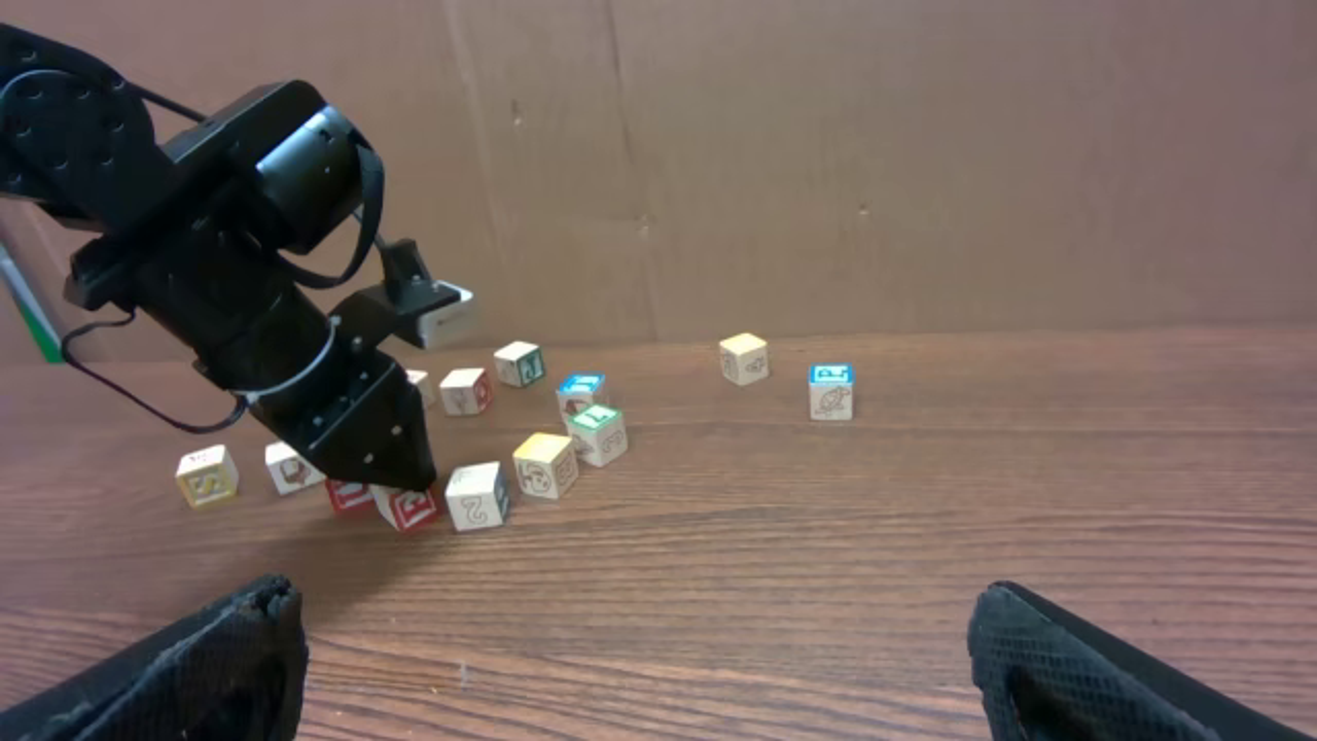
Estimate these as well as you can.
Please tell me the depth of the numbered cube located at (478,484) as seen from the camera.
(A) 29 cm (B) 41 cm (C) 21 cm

B

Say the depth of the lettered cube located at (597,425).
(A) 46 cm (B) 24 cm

A

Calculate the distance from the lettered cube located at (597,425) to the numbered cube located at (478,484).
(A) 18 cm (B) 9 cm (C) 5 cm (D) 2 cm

B

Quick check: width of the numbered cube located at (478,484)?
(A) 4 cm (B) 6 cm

A

